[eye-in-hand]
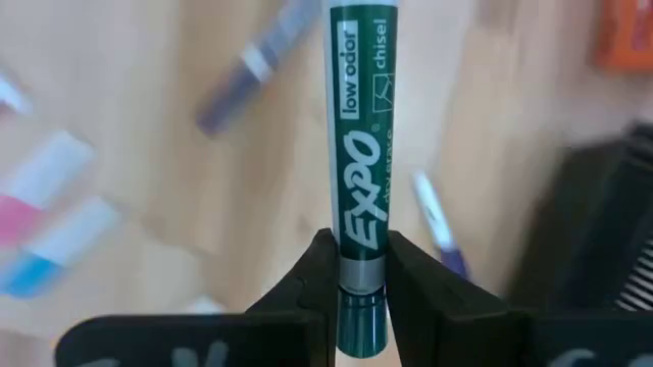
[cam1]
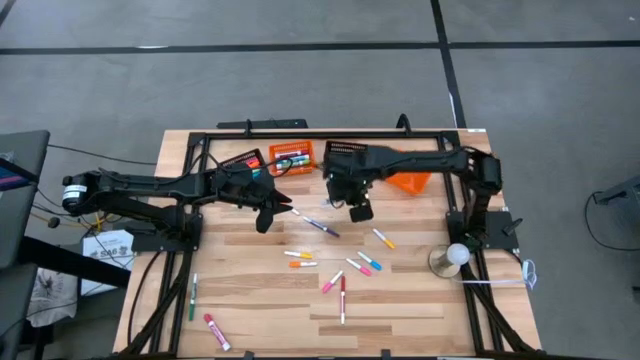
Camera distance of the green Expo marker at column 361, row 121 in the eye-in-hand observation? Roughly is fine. 8cm
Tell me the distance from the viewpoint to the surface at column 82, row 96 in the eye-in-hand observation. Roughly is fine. 20cm
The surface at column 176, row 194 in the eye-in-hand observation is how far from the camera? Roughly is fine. 21cm
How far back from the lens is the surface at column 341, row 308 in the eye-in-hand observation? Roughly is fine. 10cm
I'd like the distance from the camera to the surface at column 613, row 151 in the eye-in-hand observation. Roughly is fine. 17cm
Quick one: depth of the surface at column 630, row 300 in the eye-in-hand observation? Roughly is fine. 23cm
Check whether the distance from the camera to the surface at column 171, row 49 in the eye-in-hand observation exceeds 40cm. No
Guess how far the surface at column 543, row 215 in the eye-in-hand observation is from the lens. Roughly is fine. 22cm
